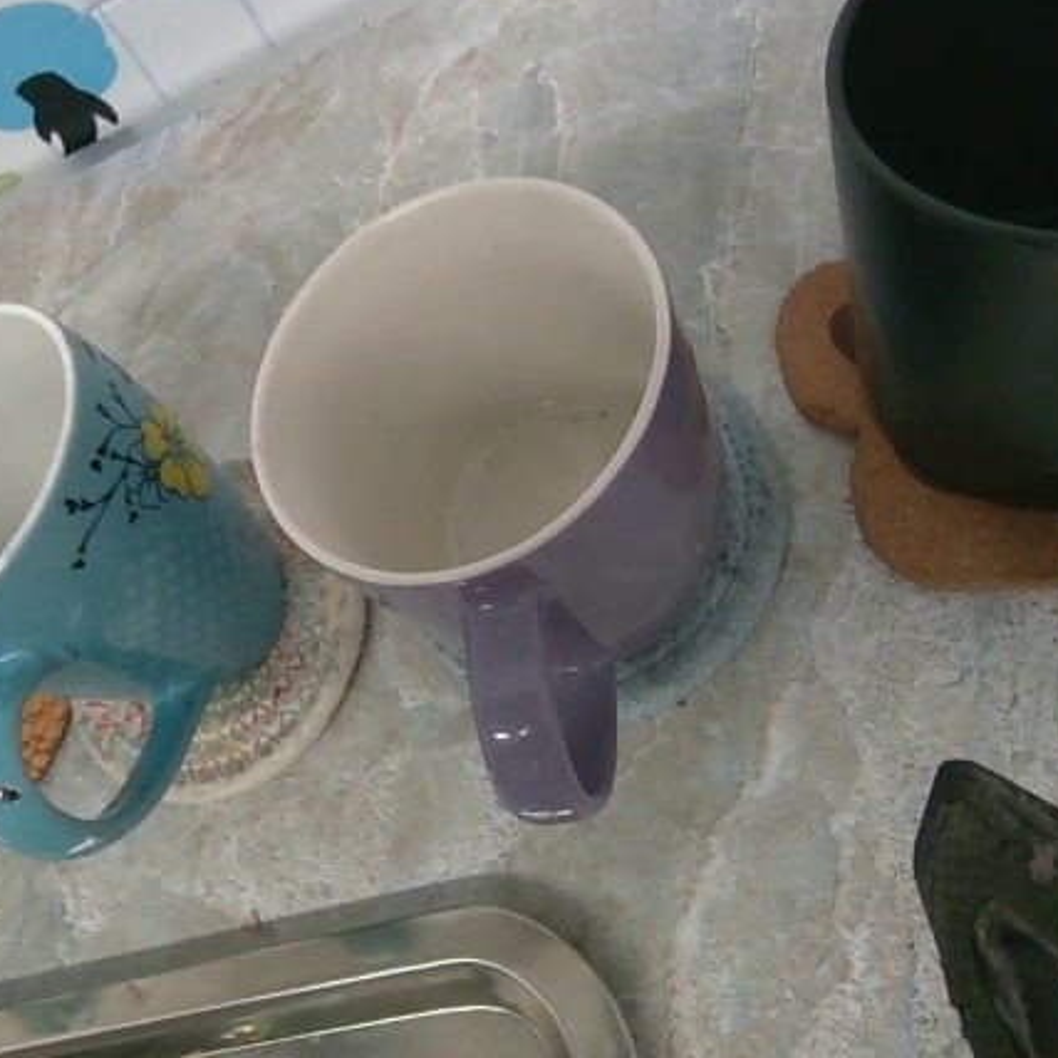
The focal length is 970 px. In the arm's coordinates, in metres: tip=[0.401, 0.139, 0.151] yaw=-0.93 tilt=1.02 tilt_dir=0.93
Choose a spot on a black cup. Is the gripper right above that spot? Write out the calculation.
Black cup: pixel (1027, 194)
Going straight down, the gripper lands at: (723, 913)
Error right in the picture ≈ 0.094 m
Error up in the picture ≈ 0.147 m
Picture right, in the arm's axes = (cos(yaw), sin(yaw)) = (cos(-0.93), sin(-0.93)) = (0.598, -0.802)
Picture up, in the arm's axes = (-sin(yaw), cos(yaw)) = (0.802, 0.598)
Move = error right * picture right + error up * picture up = 0.094 * (0.598, -0.802) + 0.147 * (0.802, 0.598) = (0.174, 0.013) m
Target = tip + move = (0.401, 0.139) + (0.174, 0.013) = (0.575, 0.152) m
Distance to move = sqrt(0.174^2 + 0.013^2) = 0.174 m
Lined up (within 0.02 m)? 0.174 >= 0.02, so no
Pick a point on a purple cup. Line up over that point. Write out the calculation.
Purple cup: pixel (481, 400)
Going straight down, the gripper lands at: (723, 913)
Error right in the picture ≈ -0.039 m
Error up in the picture ≈ 0.120 m
Picture right, in the arm's axes = (cos(yaw), sin(yaw)) = (cos(-0.93), sin(-0.93)) = (0.598, -0.802)
Picture up, in the arm's axes = (-sin(yaw), cos(yaw)) = (0.802, 0.598)
Move = error right * picture right + error up * picture up = -0.039 * (0.598, -0.802) + 0.120 * (0.802, 0.598) = (0.073, 0.103) m
Target = tip + move = (0.401, 0.139) + (0.073, 0.103) = (0.474, 0.242) m
Distance to move = sqrt(0.073^2 + 0.103^2) = 0.126 m
Already lined up (within 0.02 m)? 0.126 >= 0.02, so no
